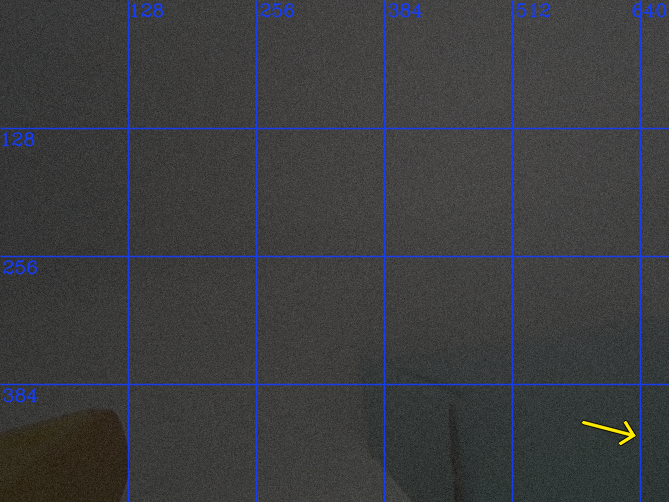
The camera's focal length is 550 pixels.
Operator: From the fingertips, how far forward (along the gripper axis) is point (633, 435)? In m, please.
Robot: Moving straight along its axis, the tool tip reaches the level of point (633, 435) after 0.039 metres.
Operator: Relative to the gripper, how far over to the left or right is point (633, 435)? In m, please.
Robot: Taken left-right from the claw, point (633, 435) is located 0.059 metres right.
